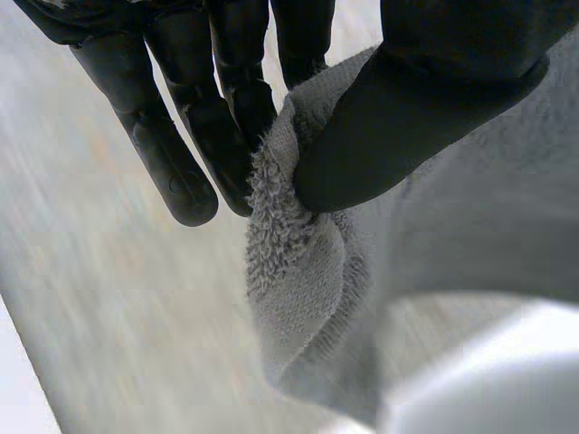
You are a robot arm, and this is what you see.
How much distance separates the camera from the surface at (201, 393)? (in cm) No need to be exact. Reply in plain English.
The camera is 56 cm from the surface at (201, 393).
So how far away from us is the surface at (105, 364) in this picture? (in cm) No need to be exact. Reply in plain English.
About 55 cm.
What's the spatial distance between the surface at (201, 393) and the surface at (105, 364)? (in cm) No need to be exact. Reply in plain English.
Around 16 cm, point to point.
